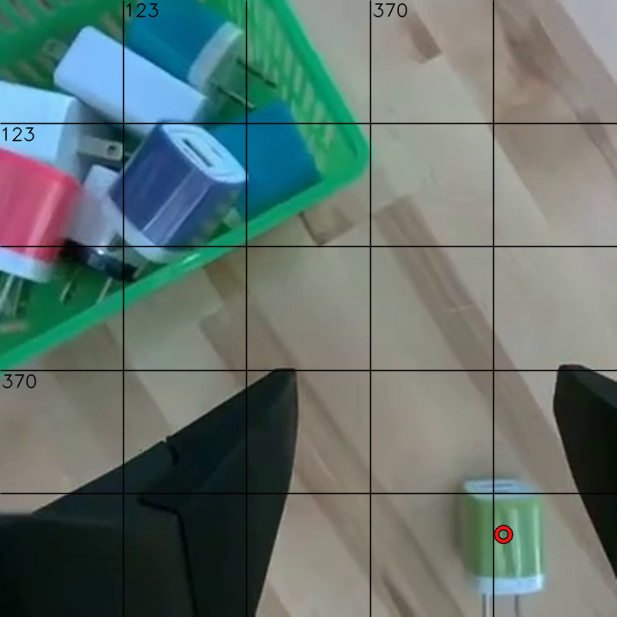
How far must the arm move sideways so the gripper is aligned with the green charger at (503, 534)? About 3.2cm right, I think.
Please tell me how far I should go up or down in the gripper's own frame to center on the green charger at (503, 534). Roughly 9.6cm down.
